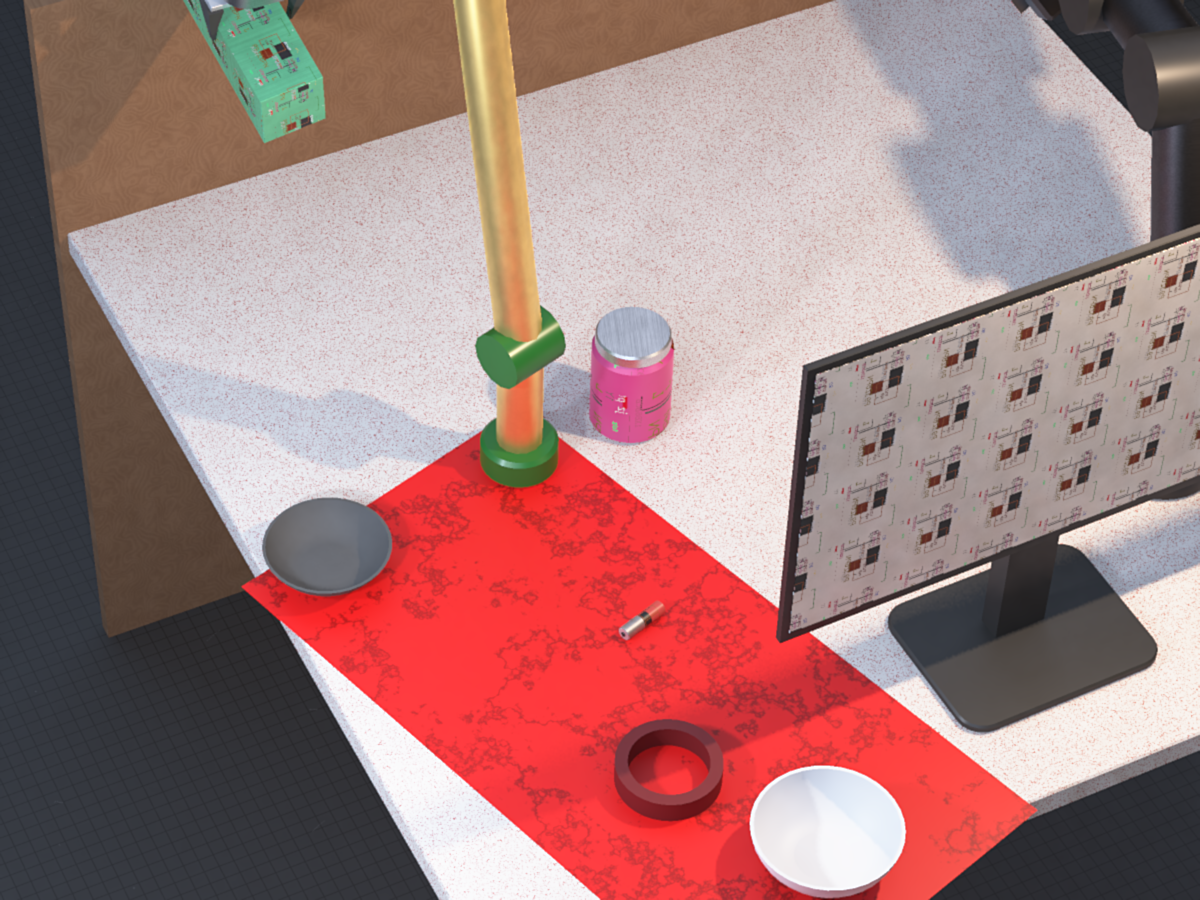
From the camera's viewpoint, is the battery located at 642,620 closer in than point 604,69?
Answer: yep
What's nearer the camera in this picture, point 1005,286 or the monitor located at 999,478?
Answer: Between point 1005,286 and the monitor located at 999,478, the one closer to the camera is the monitor located at 999,478.
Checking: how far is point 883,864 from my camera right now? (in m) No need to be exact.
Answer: Measured from the camera, point 883,864 is 2.9 metres away.
